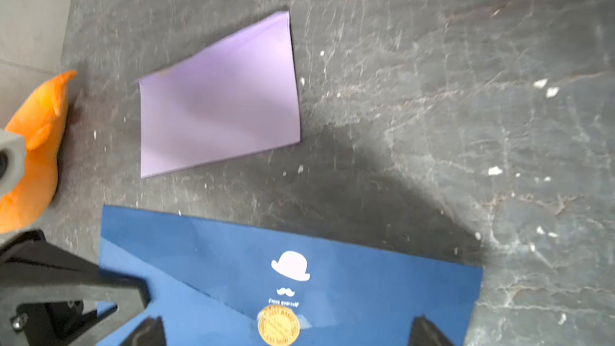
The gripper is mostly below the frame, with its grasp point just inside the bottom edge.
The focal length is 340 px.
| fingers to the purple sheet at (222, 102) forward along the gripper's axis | 10.0 inches |
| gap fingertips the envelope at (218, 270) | 4.3 inches |
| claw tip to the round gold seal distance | 4.5 inches |
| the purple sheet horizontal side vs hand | Left |
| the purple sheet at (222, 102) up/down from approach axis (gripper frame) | Down: 1.3 inches |
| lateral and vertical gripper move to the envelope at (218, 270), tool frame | Left: 1.7 inches, then down: 2.4 inches |
